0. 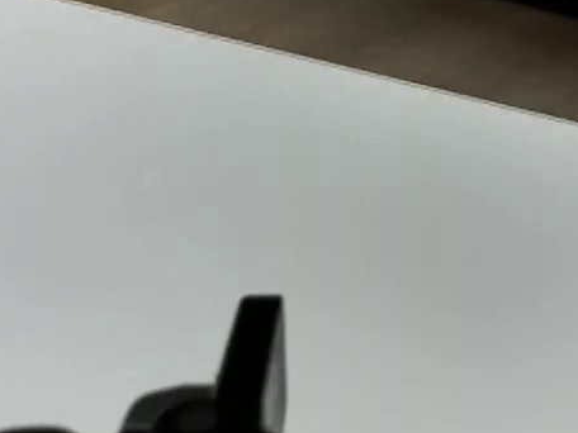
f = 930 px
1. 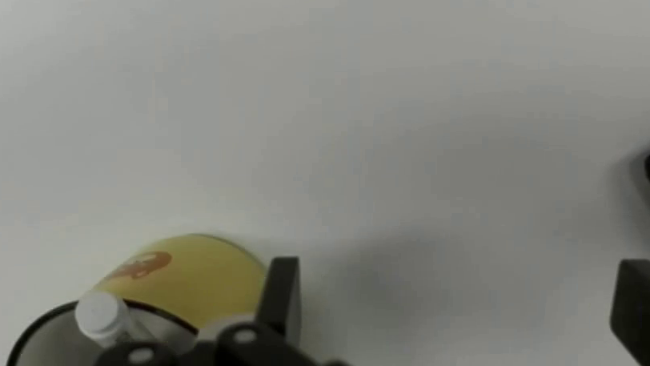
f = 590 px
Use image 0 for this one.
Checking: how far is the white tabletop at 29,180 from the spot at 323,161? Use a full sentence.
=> The white tabletop at 29,180 and the spot at 323,161 sit about 0.19 m from each other.
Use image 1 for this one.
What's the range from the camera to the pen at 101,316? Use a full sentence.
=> The camera sees the pen at 101,316 at a depth of 0.20 m.
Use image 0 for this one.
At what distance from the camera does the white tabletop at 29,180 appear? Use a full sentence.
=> The distance from the camera to the white tabletop at 29,180 comes out to 0.62 m.
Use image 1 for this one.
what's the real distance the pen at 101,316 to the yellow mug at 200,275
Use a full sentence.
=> The direct distance between the pen at 101,316 and the yellow mug at 200,275 works out to 0.05 m.
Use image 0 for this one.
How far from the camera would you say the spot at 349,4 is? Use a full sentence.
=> The spot at 349,4 has a depth from the camera of 1.32 m.
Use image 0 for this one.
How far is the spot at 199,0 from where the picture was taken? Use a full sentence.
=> The spot at 199,0 lies at roughly 1.36 m from the camera.
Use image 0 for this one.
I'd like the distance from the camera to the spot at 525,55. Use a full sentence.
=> From the look of it, the spot at 525,55 is 1.28 m from the camera.
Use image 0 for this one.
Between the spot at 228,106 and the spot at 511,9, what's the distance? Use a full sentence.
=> distance from the spot at 228,106 to the spot at 511,9 is roughly 0.80 m
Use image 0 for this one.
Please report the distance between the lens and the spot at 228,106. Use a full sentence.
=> From where the picture was taken, the spot at 228,106 is about 0.59 m away.
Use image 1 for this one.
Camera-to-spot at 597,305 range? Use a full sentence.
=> The spot at 597,305 lies at roughly 0.28 m from the camera.
